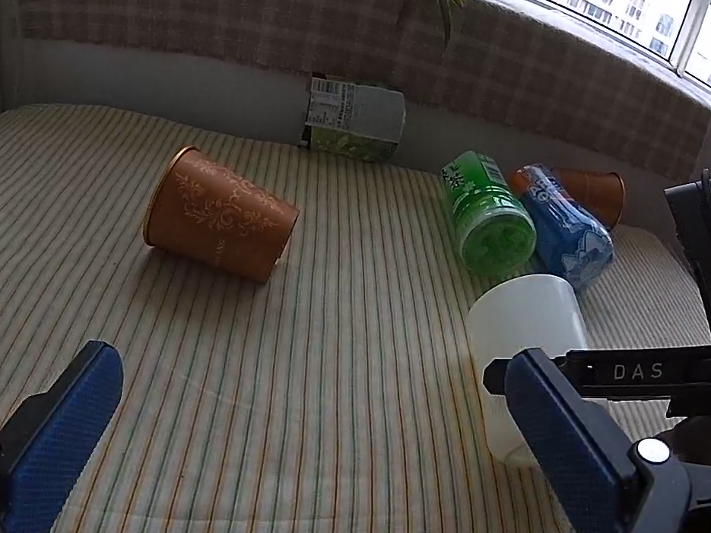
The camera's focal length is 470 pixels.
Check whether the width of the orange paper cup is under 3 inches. Yes
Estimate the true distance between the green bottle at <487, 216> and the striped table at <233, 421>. Around 9.3 inches
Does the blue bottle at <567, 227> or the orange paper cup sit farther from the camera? The blue bottle
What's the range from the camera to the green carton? Around 17.4 inches
